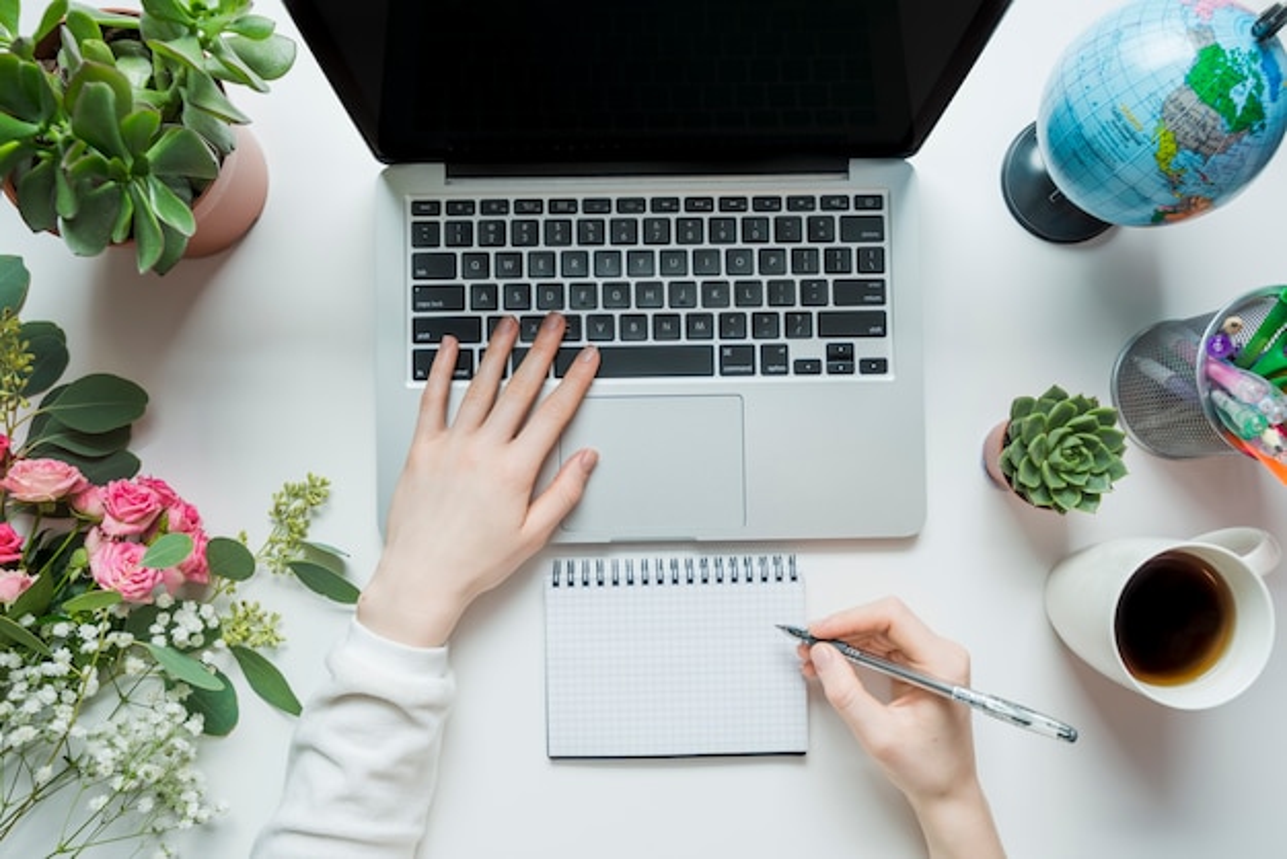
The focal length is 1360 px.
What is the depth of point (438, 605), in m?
0.71
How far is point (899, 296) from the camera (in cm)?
72.6
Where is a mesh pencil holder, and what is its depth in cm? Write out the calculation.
Location: (1181, 381)
Edge pixels: (1140, 444), (1261, 288)
Apparent span = sqrt((1261 - 1140)^2 + (444 - 288)^2) = 197 px
Actual span: about 10.5 cm
Distance = focal length * actual span / apparent span = 1360 * 10.5 / 197 = 72.5 cm
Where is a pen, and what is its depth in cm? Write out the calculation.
Location: (948, 689)
Edge pixels: (778, 625), (1076, 736)
Apparent span = sqrt((1076 - 778)^2 + (736 - 625)^2) = 318 px
Actual span: about 16.0 cm
Distance = focal length * actual span / apparent span = 1360 * 16.0 / 318 = 68.4 cm
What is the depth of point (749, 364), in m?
0.72
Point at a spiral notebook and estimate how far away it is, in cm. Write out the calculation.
Location: (673, 656)
Edge pixels: (545, 658), (796, 658)
Apparent span = 796 - 545 = 251 px
Actual span: about 13.7 cm
Distance = focal length * actual span / apparent span = 1360 * 13.7 / 251 = 74.2 cm
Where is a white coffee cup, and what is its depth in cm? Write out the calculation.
Location: (1170, 613)
Edge pixels: (1047, 607), (1273, 617)
Apparent span = sqrt((1273 - 1047)^2 + (617 - 607)^2) = 226 px
Actual span: about 11.6 cm
Distance = focal length * actual span / apparent span = 1360 * 11.6 / 226 = 69.8 cm
